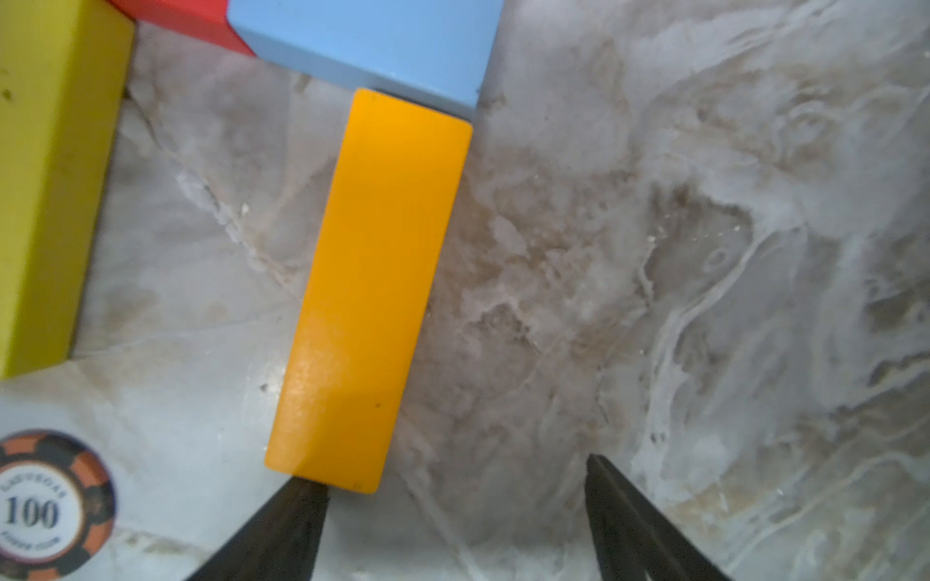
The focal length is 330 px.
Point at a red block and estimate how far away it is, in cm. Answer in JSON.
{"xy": [214, 29], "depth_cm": 7.8}
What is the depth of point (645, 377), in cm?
10.0
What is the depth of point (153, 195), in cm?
8.9
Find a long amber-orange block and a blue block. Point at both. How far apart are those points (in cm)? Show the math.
Long amber-orange block: pixel (405, 146), depth: about 7.8 cm
Blue block: pixel (408, 49), depth: about 7.6 cm
Difference across the image: about 2.1 cm
Depth difference = 7.8 - 7.6 = 0.2 cm
Distance = sqrt(difference across the image^2 + depth difference^2) = sqrt(2.1^2 + 0.2^2) = 2.1 cm
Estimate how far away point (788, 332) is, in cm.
10.2
